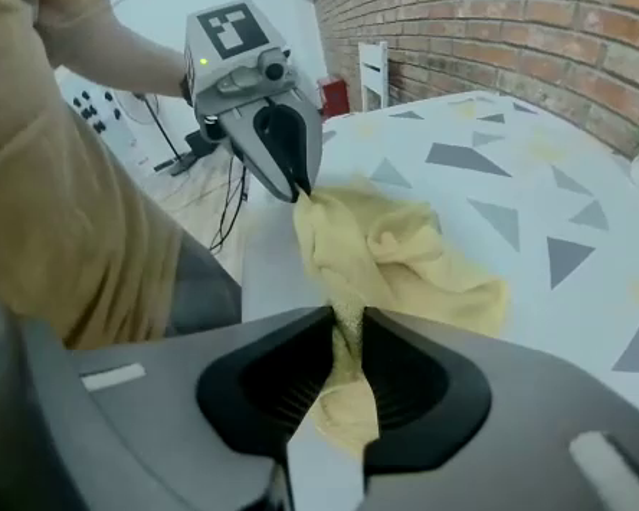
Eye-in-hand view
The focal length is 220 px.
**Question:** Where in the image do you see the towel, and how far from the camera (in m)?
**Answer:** 393,254, 0.164 metres

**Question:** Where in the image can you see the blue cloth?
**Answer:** no blue cloth in view

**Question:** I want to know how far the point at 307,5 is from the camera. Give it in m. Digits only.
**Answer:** 1.237

